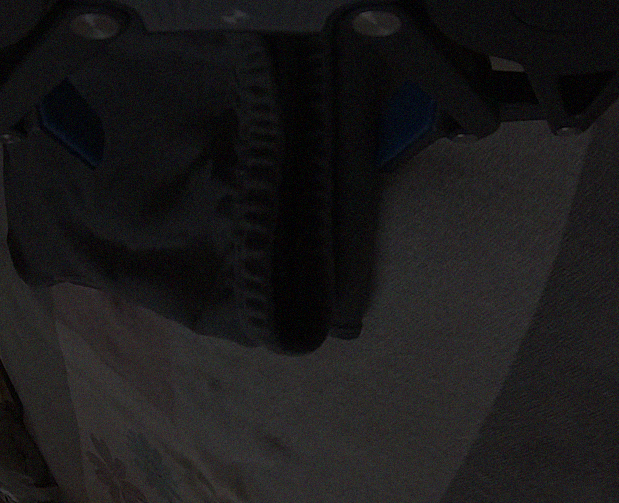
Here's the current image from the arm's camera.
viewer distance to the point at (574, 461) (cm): 13.6
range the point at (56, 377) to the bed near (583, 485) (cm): 47.4
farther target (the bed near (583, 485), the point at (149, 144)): point at (149, 144)
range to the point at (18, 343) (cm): 49.4
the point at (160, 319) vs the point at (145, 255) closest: point at (145, 255)
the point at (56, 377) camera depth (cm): 43.7
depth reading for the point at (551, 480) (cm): 14.2
